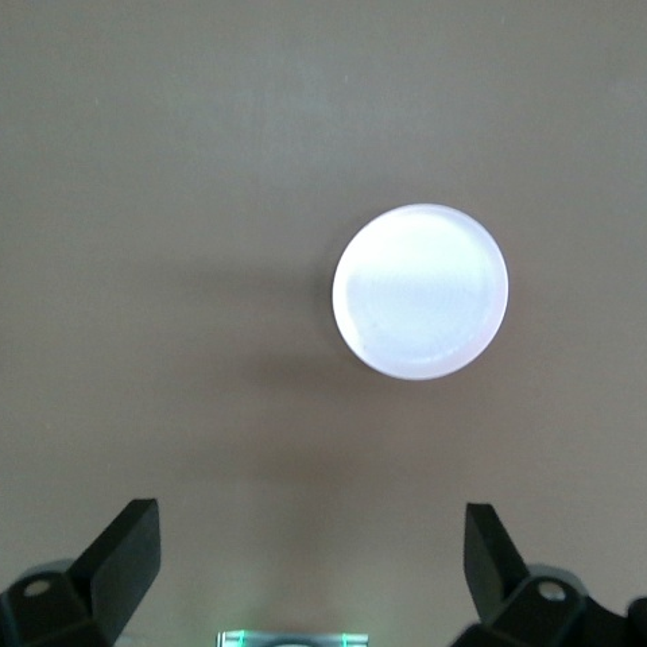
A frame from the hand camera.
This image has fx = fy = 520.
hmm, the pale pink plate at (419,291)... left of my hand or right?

right

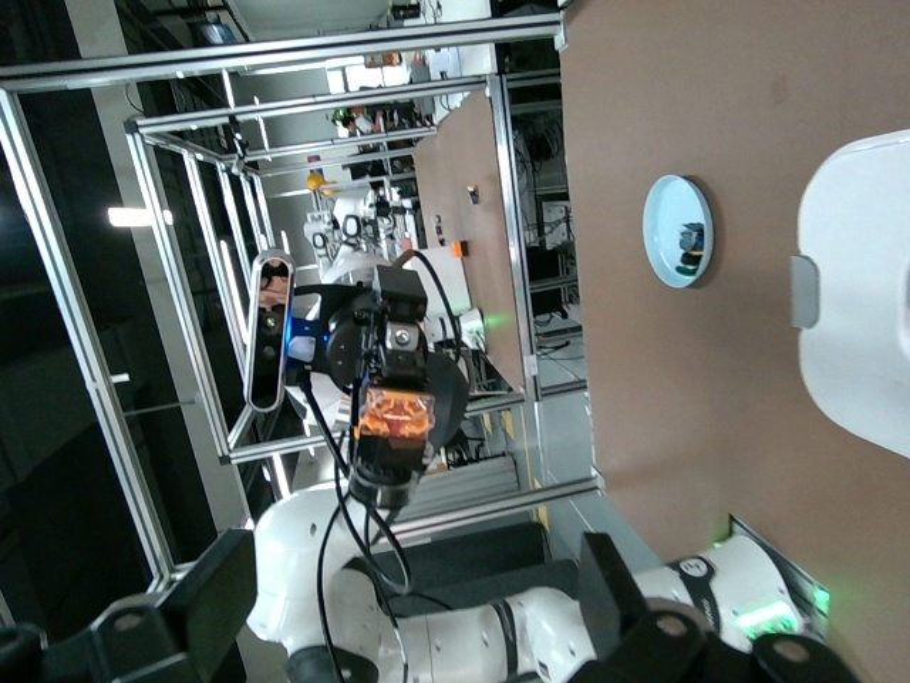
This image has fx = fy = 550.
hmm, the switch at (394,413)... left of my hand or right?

left

